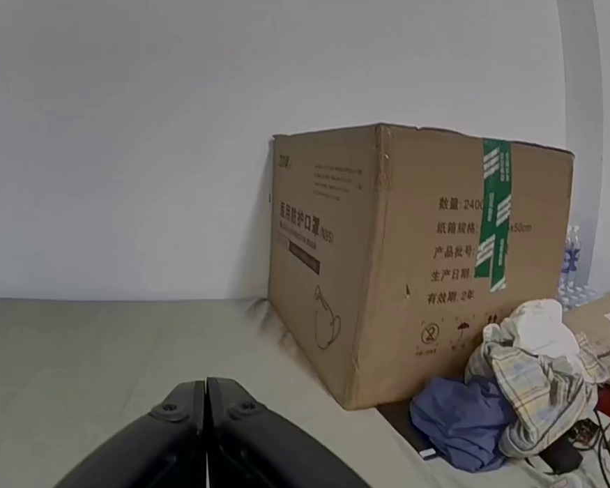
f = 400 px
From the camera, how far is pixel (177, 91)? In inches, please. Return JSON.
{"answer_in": 40.4}

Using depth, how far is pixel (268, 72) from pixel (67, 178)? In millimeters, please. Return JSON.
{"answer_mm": 673}

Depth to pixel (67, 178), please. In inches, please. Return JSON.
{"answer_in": 38.1}

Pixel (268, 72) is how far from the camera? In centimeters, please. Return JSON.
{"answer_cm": 110.5}

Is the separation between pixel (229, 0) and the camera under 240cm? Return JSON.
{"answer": true}

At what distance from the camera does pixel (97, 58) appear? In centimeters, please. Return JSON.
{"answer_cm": 92.1}

